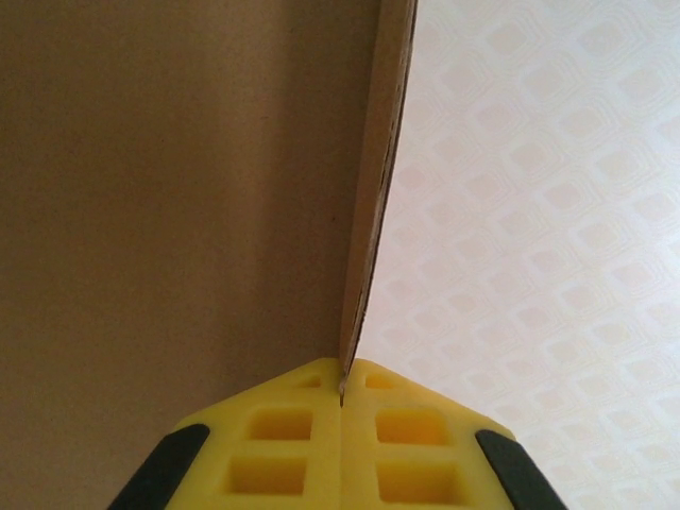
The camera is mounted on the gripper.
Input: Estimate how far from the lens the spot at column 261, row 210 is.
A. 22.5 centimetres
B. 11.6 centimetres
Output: B.
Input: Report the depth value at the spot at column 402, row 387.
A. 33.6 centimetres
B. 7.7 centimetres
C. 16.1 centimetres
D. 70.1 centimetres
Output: B.
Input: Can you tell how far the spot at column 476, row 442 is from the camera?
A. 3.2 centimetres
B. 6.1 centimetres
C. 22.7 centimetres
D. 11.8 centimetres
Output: B.
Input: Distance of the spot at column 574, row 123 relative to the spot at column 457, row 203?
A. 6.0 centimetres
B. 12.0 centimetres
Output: B.
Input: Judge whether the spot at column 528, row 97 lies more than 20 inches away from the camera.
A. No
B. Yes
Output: A.
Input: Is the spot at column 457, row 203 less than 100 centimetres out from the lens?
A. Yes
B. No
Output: A.
